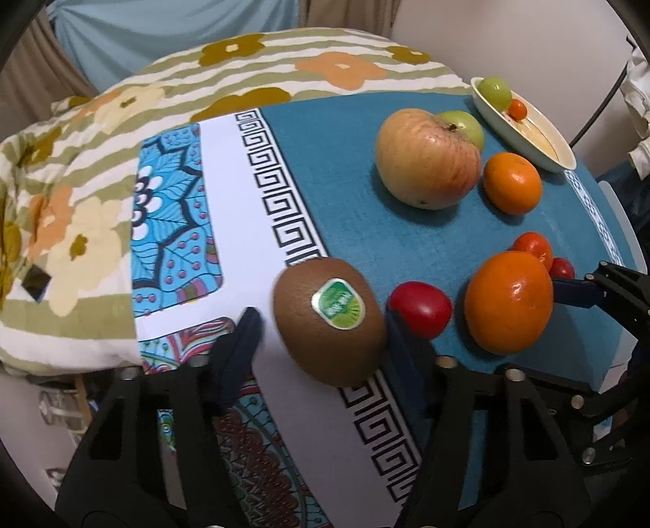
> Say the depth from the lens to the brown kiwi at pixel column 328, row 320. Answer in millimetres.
I'd estimate 98 millimetres.
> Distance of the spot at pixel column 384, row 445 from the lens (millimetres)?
101 millimetres or so.
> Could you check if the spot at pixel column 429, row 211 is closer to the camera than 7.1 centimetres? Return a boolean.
False
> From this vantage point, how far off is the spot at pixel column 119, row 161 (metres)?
About 0.434 metres from the camera.
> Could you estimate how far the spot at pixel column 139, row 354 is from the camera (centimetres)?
Estimated at 11.1 centimetres.
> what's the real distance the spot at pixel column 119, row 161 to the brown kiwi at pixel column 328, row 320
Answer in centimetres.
Looks like 65.0 centimetres.
